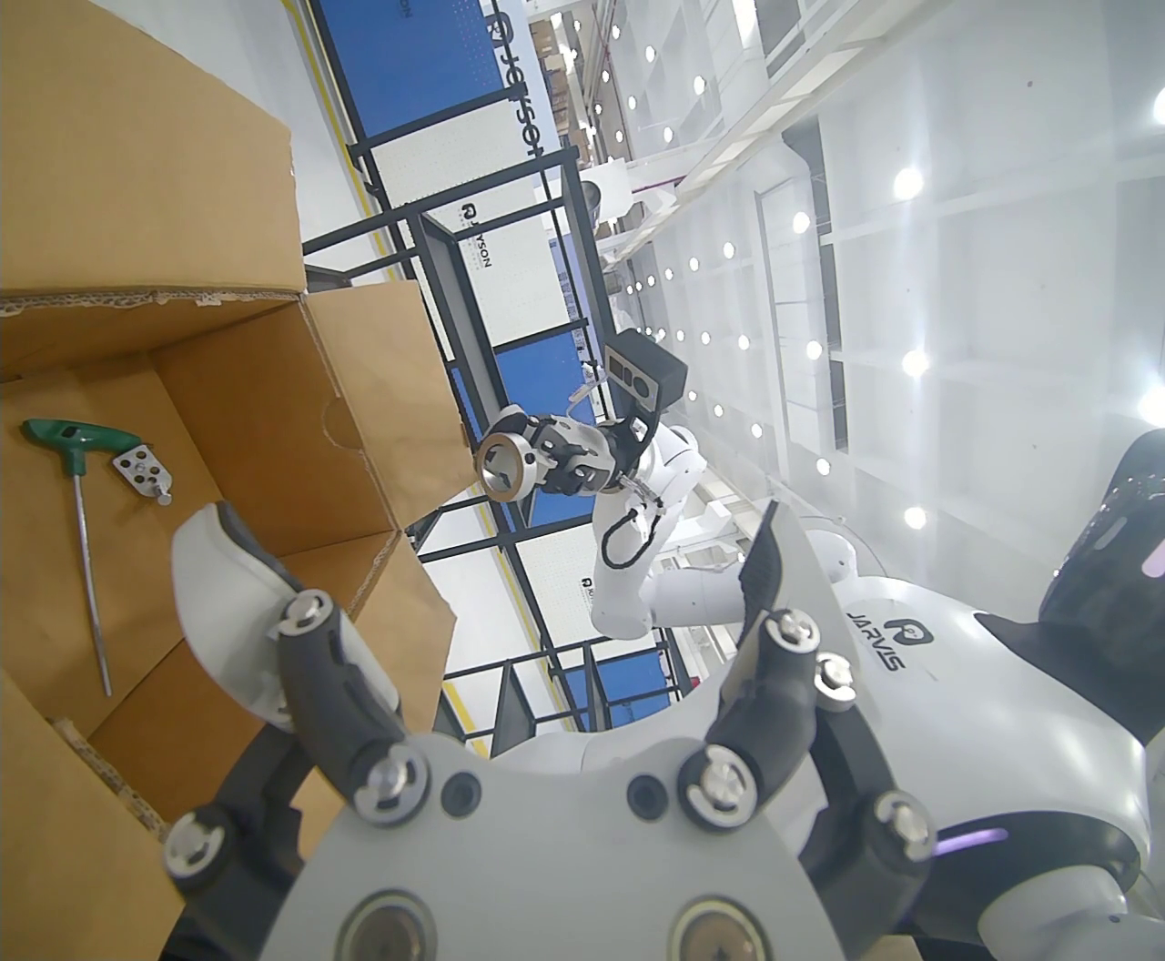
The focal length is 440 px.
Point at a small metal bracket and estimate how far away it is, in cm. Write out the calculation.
Location: (135, 465)
Edge pixels: (127, 451), (168, 503)
Span in pixels = √((168 - 127)² + (503 - 451)²) = 66 px
Real span ≈ 5.0 cm
Depth = focal length × real span / span in pixels = 440 × 5.0 / 66 = 33.3 cm
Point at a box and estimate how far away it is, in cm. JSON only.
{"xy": [280, 439], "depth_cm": 39.4}
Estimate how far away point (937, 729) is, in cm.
29.0
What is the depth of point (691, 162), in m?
5.072
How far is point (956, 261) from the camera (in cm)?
349.0
